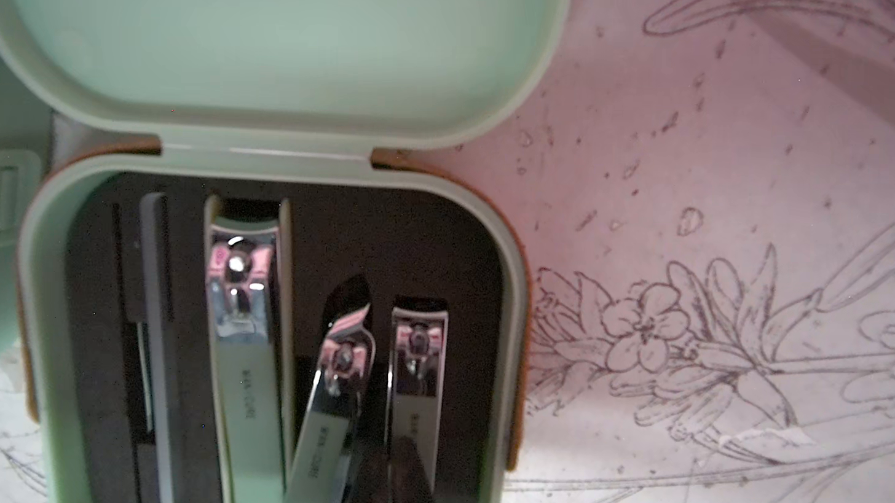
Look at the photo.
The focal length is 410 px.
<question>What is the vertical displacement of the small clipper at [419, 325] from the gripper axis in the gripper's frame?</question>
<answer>Around 0.030 meters up, I think.</answer>
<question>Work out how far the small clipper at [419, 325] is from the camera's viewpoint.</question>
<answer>Estimated at 0.091 meters.</answer>
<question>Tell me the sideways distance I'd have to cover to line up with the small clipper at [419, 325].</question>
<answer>About 0.006 meters right, I think.</answer>
